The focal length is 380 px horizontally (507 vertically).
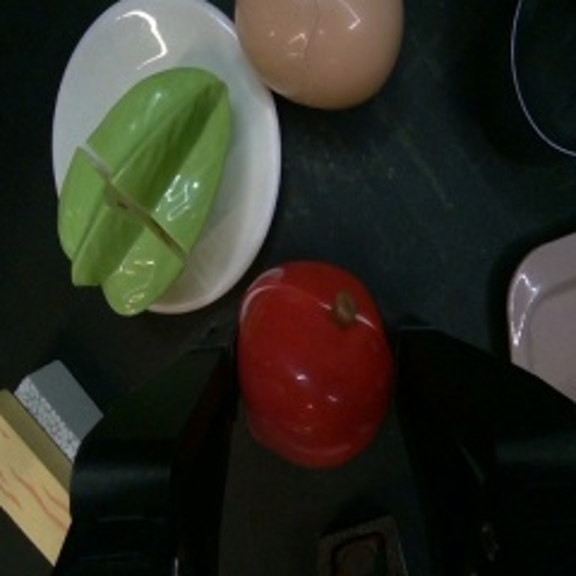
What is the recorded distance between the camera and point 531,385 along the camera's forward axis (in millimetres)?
84

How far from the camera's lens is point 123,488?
70 millimetres

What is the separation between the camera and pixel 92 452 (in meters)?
0.073

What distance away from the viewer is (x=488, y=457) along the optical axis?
76mm

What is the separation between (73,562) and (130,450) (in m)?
0.016

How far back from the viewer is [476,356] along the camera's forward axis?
9.8cm

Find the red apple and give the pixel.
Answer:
[313,361]

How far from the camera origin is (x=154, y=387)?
3.64 inches

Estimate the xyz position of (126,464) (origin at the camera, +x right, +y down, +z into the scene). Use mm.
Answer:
(-31, 25, 71)

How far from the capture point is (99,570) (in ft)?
0.216

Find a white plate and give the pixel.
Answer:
(90,73)

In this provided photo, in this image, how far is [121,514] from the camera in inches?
2.78

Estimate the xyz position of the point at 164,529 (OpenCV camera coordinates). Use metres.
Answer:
(-0.023, 0.034, 0.070)
